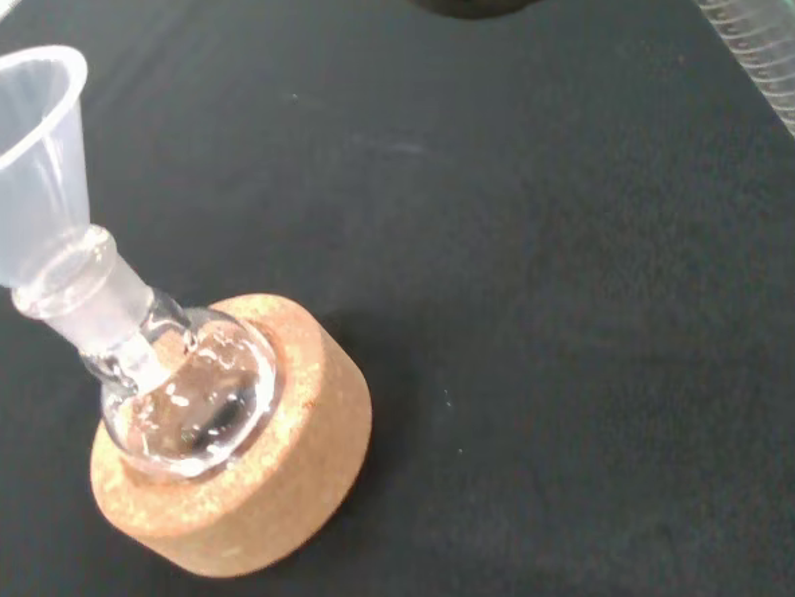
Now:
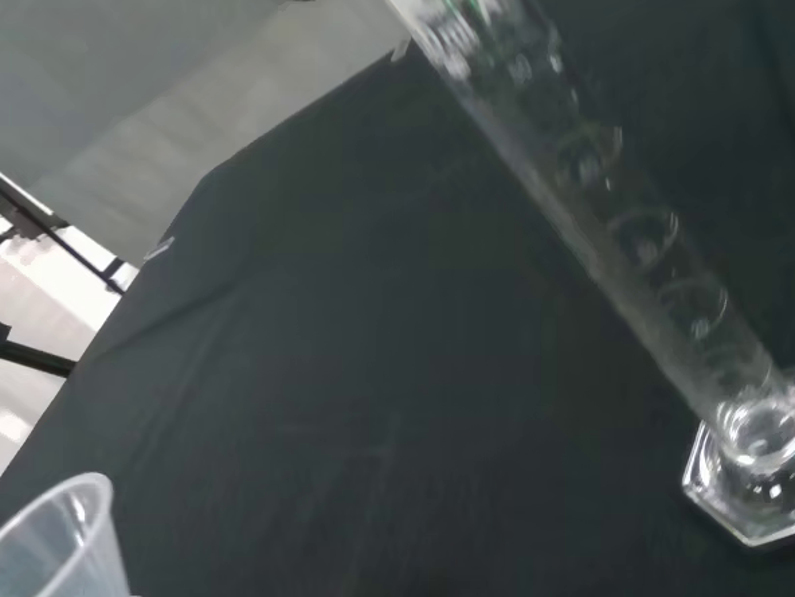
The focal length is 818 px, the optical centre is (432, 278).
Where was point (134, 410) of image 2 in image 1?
[107, 41]
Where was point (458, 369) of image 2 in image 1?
[520, 74]
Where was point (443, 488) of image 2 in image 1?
[477, 205]
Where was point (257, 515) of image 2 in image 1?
[240, 185]
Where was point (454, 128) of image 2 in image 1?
out of view
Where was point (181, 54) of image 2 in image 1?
out of view
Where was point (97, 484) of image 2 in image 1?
[67, 64]
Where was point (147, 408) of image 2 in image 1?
[122, 41]
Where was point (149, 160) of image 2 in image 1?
out of view
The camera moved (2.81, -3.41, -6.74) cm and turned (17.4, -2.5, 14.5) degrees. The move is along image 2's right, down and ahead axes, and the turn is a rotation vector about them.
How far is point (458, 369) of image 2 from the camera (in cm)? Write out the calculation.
In image 1: (520, 74)
Lens distortion: small
Without the rotation = (520, 74) rotated by (-17.4, 2.5, -14.5) degrees = (531, 304)
Parallax in x = 531 − 458 = 73 px
Pixels from centre = 531 − 432 = 99 px
Depth = (focal length × move right − pixels from centre × move ahead) ÷ parallax = (818 × 2.81 − 99 × (-6.74)) ÷ 73 = (2298.58 − (-667.26)) ÷ 73 = 2965.84 ÷ 73 = 40.6 cm
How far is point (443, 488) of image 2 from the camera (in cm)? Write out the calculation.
In image 1: (477, 205)
Lens distortion: small
Without the rotation = (477, 205) rotated by (-17.4, 2.5, -14.5) degrees = (526, 440)
Parallax in x = 526 − 443 = 83 px
Pixels from centre = 526 − 432 = 94 px
Depth = (focal length × move right − pixels from centre × move ahead) ÷ parallax = (818 × 2.81 − 94 × (-6.74)) ÷ 83 = (2298.58 − (-633.56)) ÷ 83 = 2932.14 ÷ 83 = 35.3 cm
